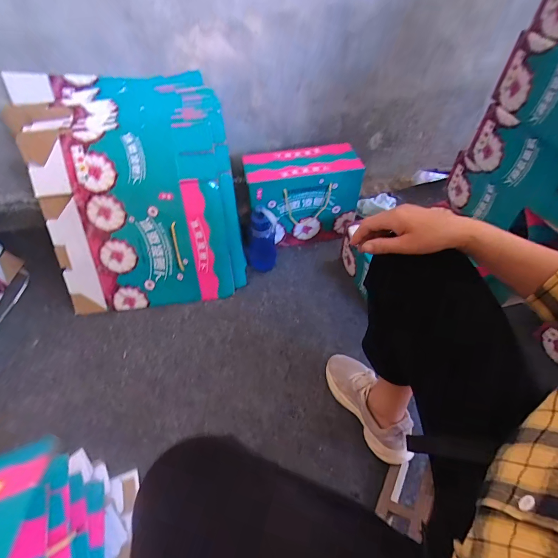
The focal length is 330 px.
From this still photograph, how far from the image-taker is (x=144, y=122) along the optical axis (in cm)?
82.4

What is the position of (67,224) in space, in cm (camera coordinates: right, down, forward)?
(-54.9, -14.3, 86.3)

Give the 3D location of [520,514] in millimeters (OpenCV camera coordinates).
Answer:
(172, 168, 236)

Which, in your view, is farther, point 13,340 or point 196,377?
point 13,340

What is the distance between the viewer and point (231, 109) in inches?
40.17

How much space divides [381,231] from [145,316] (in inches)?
29.13

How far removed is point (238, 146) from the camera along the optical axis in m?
1.156

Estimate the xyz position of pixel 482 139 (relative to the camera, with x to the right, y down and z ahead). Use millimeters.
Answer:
(525, -359, 856)

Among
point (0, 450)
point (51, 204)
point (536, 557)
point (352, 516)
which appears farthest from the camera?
point (51, 204)

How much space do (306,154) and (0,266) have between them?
1.008 m

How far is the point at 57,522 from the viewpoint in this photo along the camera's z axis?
47.9 centimetres

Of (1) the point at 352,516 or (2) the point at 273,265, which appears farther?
(2) the point at 273,265

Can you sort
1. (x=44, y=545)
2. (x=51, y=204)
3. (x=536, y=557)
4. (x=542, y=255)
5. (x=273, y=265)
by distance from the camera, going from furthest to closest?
1. (x=273, y=265)
2. (x=51, y=204)
3. (x=44, y=545)
4. (x=542, y=255)
5. (x=536, y=557)

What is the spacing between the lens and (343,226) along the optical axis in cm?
110.0

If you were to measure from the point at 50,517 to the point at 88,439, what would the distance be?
0.269m

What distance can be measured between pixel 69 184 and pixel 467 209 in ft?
3.482

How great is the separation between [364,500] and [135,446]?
0.487 m

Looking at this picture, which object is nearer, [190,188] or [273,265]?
[190,188]

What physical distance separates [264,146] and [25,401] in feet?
3.354

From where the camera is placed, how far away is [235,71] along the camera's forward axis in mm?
907

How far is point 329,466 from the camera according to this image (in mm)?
688

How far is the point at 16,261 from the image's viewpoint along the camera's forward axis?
42.06 inches

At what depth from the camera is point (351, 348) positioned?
86.8cm
